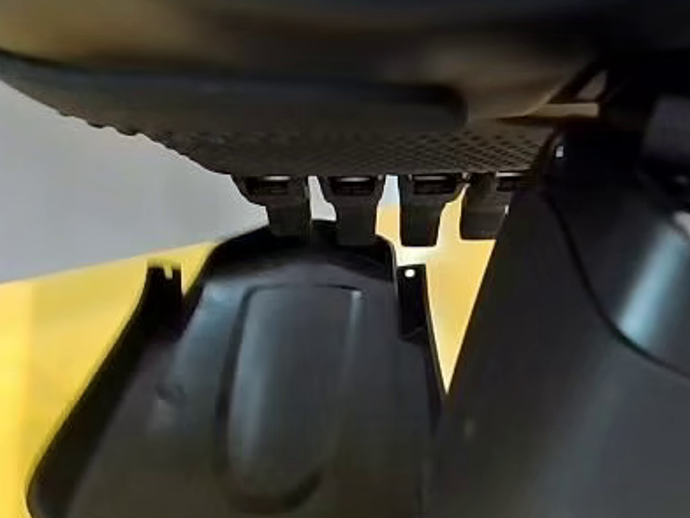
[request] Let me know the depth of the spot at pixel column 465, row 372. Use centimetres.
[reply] about 7.7 cm
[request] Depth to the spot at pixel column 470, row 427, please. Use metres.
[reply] about 0.072 m
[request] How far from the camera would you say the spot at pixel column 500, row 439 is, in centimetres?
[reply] about 6.6 cm
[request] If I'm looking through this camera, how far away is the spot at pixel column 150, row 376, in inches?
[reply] about 7.0 in
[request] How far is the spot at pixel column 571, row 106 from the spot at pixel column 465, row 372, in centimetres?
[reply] about 3.9 cm
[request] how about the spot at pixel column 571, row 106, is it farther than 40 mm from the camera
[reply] yes
